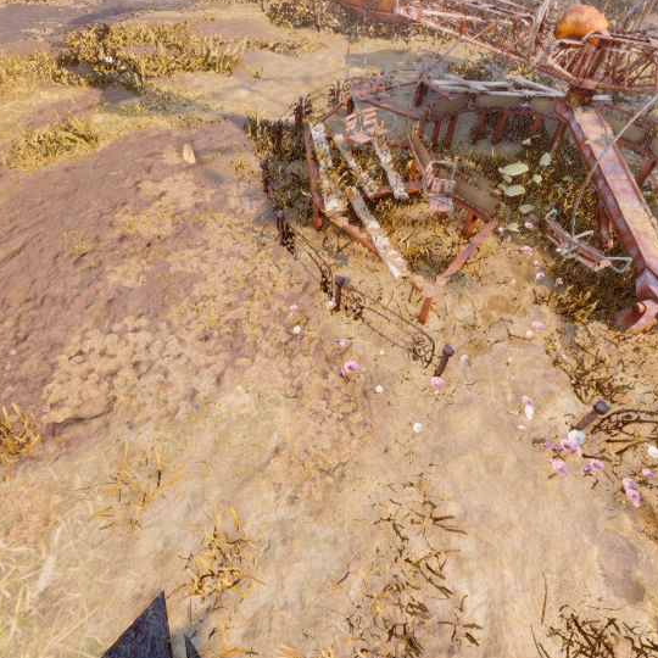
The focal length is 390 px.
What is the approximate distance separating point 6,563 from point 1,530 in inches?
14.5

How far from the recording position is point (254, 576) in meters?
4.46

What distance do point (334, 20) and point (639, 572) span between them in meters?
25.8

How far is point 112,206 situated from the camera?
27.0 feet

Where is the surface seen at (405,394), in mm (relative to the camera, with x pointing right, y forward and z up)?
(1120, 5641, -921)

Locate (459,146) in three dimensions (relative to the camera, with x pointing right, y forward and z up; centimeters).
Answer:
(431, 1215, 597)

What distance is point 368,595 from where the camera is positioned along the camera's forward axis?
13.6 feet

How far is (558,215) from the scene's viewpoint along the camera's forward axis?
8481 millimetres

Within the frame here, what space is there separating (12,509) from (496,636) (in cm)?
545

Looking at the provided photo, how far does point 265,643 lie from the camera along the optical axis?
4.14m

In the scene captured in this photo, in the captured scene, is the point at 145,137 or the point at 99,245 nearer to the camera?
the point at 99,245

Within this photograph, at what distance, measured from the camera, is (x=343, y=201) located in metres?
7.35

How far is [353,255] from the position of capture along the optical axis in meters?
7.41

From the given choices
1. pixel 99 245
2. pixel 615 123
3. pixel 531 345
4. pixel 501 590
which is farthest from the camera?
pixel 615 123

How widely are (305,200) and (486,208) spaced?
145 inches

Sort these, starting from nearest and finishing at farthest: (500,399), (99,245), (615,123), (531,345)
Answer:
(500,399) < (531,345) < (99,245) < (615,123)

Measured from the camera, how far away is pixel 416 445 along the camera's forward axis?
203 inches

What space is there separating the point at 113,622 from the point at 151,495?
3.91 ft

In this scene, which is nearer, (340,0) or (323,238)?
(323,238)

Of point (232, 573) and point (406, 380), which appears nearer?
point (232, 573)

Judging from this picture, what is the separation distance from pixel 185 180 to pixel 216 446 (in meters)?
6.47

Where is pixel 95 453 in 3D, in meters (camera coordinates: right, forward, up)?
(-2.98, 5.32, -1.58)

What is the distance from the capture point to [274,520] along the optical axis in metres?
4.72
